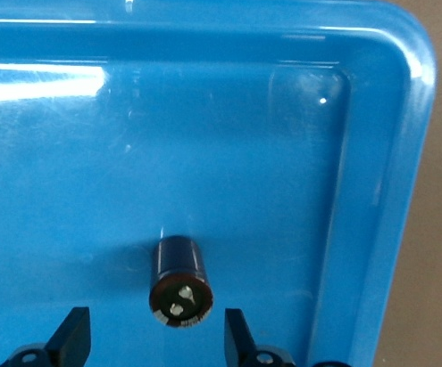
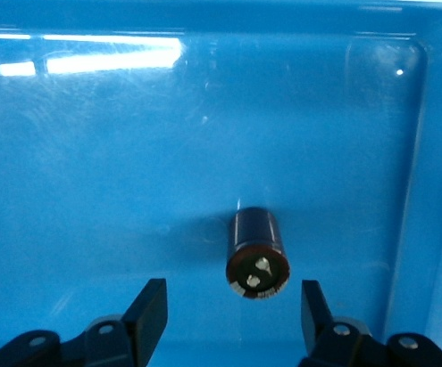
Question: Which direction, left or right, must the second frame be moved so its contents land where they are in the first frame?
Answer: left

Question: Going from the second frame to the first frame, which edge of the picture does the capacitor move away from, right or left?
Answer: right

